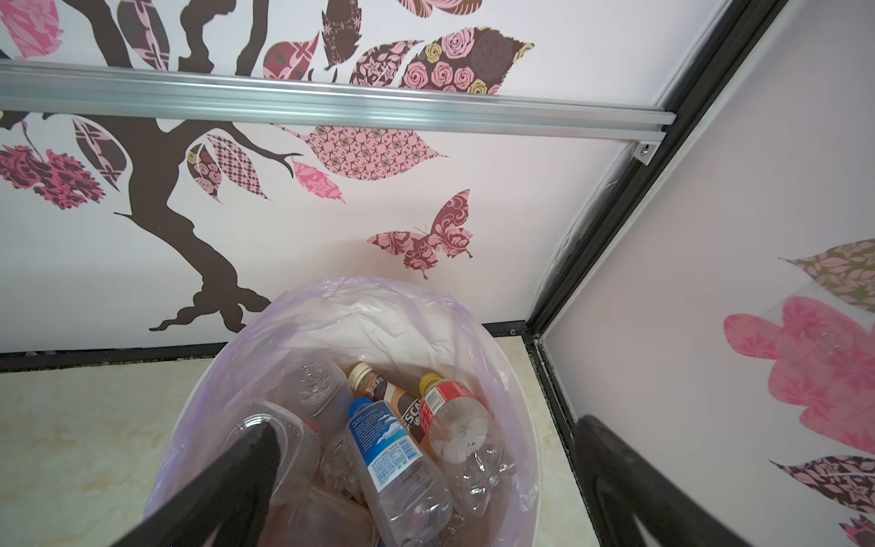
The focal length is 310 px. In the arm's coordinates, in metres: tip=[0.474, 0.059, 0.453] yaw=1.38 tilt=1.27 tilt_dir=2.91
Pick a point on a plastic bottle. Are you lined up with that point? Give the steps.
Plastic bottle: at (408, 496)
Going straight down, the gripper lands at: (393, 530)
Gap right in the picture: about 0.010 m
Gap up in the picture: about 0.017 m
Picture right, in the arm's axes = (cos(yaw), sin(yaw)) = (cos(1.38), sin(1.38)) = (0.190, 0.982)
Picture up, in the arm's axes = (-sin(yaw), cos(yaw)) = (-0.982, 0.190)
Move = gap right * picture right + gap up * picture up = 0.010 * (0.190, 0.982) + 0.017 * (-0.982, 0.190) = (-0.015, 0.013) m
Target = tip + move = (0.474, 0.059) + (-0.015, 0.013) = (0.459, 0.072) m
Distance to move = sqrt((-0.015)^2 + 0.013^2) = 0.01985 m
Lined up (within 0.02 m)? 0.01985 < 0.02, so yes
